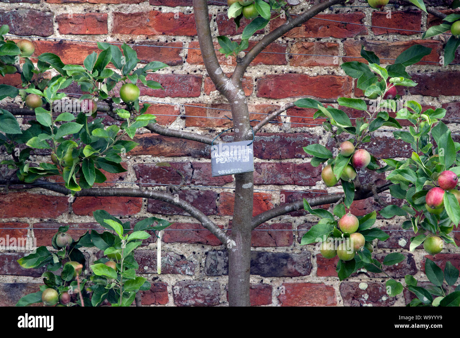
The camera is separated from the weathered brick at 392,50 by 1.28 m.
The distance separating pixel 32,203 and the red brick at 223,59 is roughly 0.56 m.
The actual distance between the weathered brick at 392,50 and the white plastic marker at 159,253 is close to 0.71 m.
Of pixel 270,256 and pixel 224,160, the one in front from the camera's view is pixel 224,160.
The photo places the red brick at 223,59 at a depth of 1.28 m.
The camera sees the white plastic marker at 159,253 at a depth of 1.15 m.
